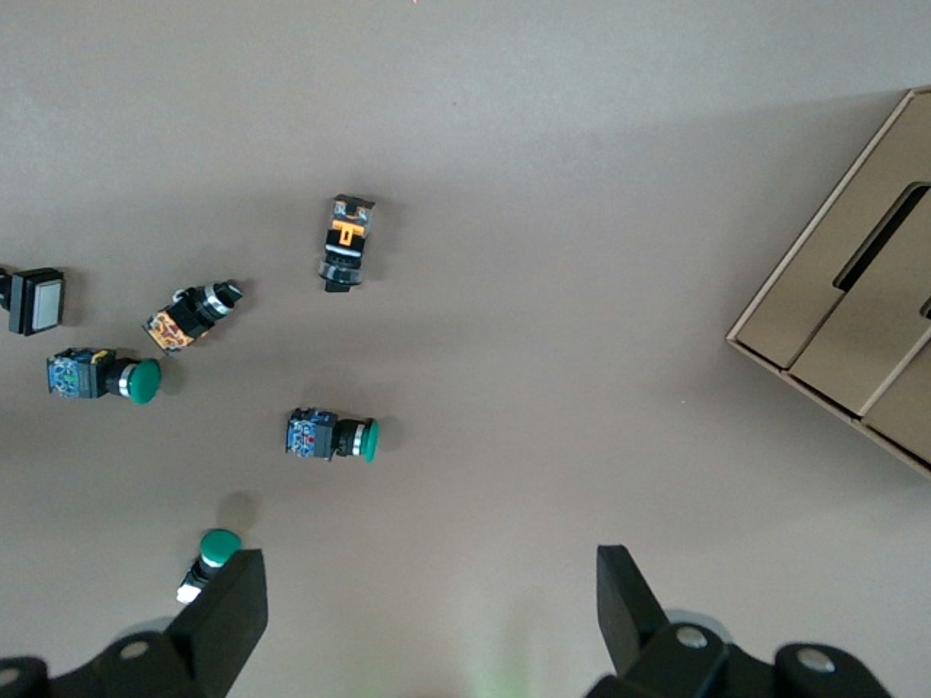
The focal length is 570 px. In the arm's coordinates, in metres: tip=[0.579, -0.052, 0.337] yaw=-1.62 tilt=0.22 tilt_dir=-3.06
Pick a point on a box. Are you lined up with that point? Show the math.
Box: pixel (838, 320)
Spot straight below the gripper: (440, 290)
Gap right in the picture ≈ 0.291 m
Gap up in the picture ≈ -0.004 m
Picture right, in the arm's axes = (cos(yaw), sin(yaw)) = (cos(-1.62), sin(-1.62)) = (-0.049, -0.999)
Picture up, in the arm's axes = (-sin(yaw), cos(yaw)) = (0.999, -0.049)
Move = gap right × picture right + gap up × picture up = 0.291 × (-0.049, -0.999) + (-0.004) × (0.999, -0.049) = (-0.018, -0.291) m
Target = tip + move = (0.579, -0.052) + (-0.018, -0.291) = (0.561, -0.343) m
Distance to move = √((-0.018)² + (-0.291)²) = 0.292 m
Lined up (within 0.02 m)? 0.292 ≥ 0.02, so no
